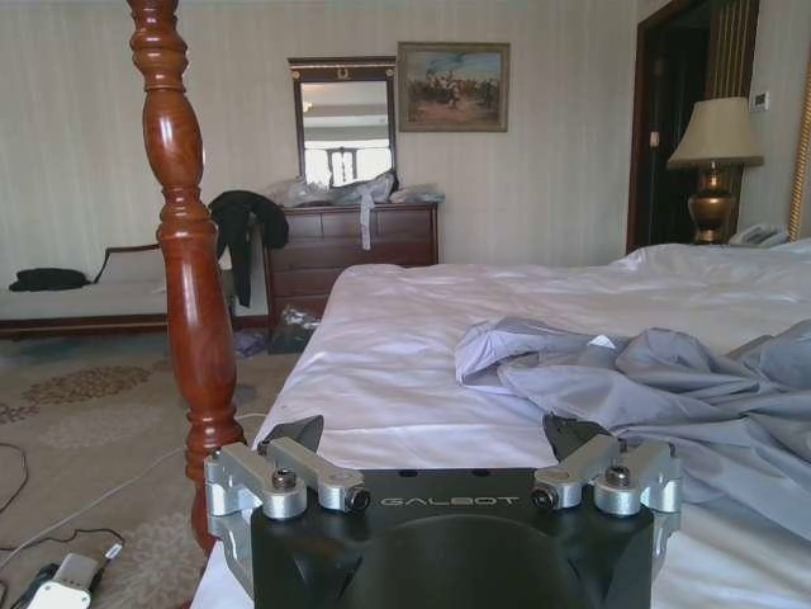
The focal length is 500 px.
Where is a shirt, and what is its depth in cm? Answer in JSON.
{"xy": [634, 388], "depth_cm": 44.6}
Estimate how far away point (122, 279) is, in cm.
359.7
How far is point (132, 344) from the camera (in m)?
3.400
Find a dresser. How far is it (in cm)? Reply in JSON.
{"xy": [349, 248], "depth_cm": 333.0}
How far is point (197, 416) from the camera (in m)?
0.801
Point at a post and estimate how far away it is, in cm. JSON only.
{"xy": [184, 253], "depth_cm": 74.5}
